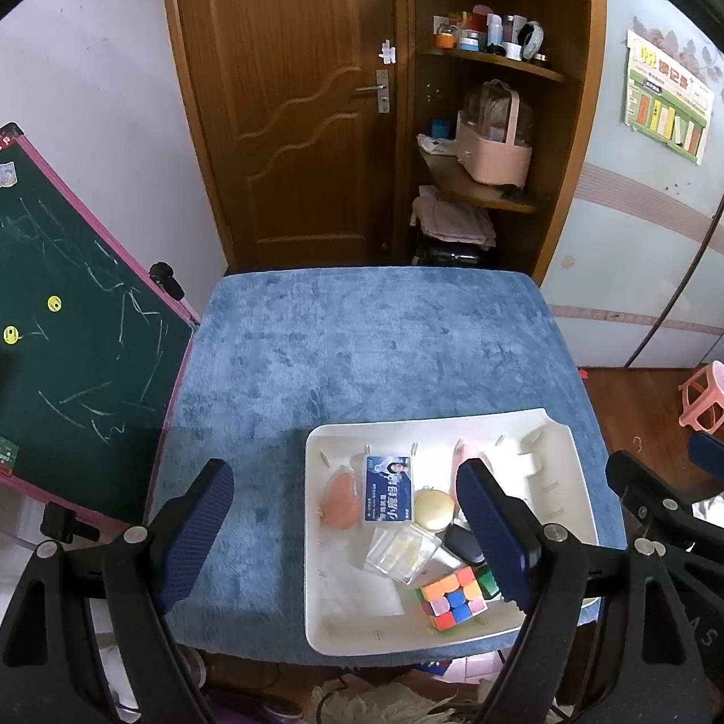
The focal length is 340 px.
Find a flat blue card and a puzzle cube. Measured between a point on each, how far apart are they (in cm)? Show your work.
Flat blue card: pixel (388, 489), depth ~ 35.6 cm
Puzzle cube: pixel (452, 599), depth ~ 26.4 cm
Gap across the image ~ 10.6 cm
Depth gap = 35.6 - 26.4 = 9.2 cm
Straight-line distance = sqrt(gap across the image**2 + depth gap**2) = sqrt(10.6**2 + 9.2**2) = 14.0 cm
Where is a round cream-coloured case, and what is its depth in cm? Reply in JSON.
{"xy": [433, 509], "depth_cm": 35.4}
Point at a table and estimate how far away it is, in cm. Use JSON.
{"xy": [340, 346], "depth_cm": 51.9}
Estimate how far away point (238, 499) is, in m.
0.39
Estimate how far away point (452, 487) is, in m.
0.38
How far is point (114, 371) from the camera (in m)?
0.51
